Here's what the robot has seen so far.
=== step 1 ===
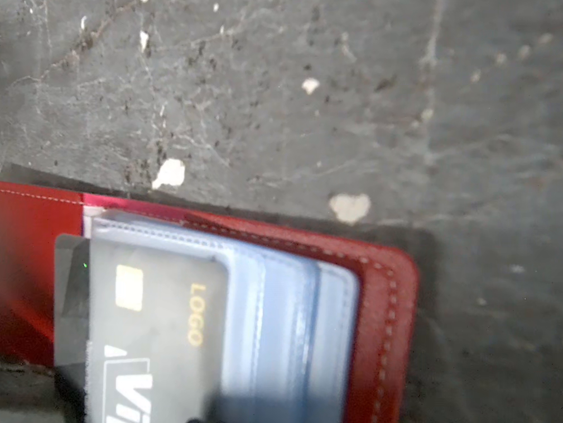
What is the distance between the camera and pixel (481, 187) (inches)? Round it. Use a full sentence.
The range from the camera to pixel (481, 187) is 3 in.

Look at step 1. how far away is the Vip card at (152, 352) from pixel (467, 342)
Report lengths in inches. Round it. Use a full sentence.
The straight-line distance between pixel (467, 342) and the Vip card at (152, 352) is 3 in.

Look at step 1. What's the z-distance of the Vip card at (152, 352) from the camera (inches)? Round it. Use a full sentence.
The Vip card at (152, 352) sits 4 in from the camera.

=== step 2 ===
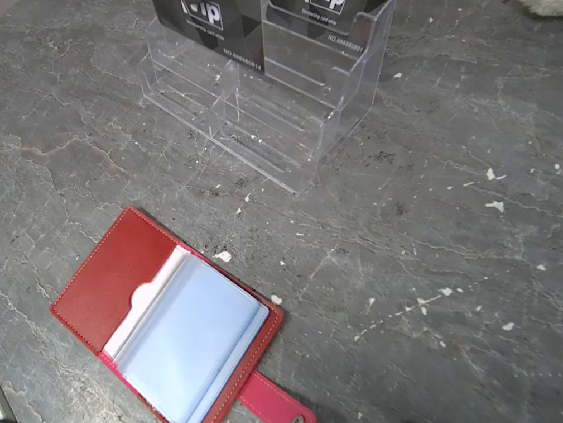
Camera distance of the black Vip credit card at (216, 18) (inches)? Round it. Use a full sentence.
The black Vip credit card at (216, 18) lies at roughly 8 in from the camera.

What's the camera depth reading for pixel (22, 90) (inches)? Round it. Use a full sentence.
The estimated depth of pixel (22, 90) from the camera is 15 in.

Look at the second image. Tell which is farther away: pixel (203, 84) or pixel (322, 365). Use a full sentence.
Comparing pixel (203, 84) with pixel (322, 365), the object at greater depth is pixel (203, 84).

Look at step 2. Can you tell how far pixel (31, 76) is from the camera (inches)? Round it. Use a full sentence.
The camera sees pixel (31, 76) at a depth of 16 in.

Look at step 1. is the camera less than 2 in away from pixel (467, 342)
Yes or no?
No.

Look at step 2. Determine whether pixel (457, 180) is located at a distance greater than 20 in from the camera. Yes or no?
No.

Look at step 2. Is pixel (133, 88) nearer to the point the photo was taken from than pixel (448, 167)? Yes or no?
No.

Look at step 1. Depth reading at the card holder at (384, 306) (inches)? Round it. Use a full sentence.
The camera sees the card holder at (384, 306) at a depth of 3 in.

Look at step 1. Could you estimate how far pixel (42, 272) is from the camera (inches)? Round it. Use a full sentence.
The distance between the lens and pixel (42, 272) is 5 in.

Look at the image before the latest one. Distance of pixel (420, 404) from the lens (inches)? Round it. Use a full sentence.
From where the picture was taken, pixel (420, 404) is about 3 in away.

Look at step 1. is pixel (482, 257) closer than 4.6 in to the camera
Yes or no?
Yes.

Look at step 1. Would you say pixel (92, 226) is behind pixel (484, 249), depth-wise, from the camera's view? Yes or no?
Yes.

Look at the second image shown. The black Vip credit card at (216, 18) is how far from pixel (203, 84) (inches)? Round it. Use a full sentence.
The real-world distance between pixel (203, 84) and the black Vip credit card at (216, 18) is approximately 7 in.

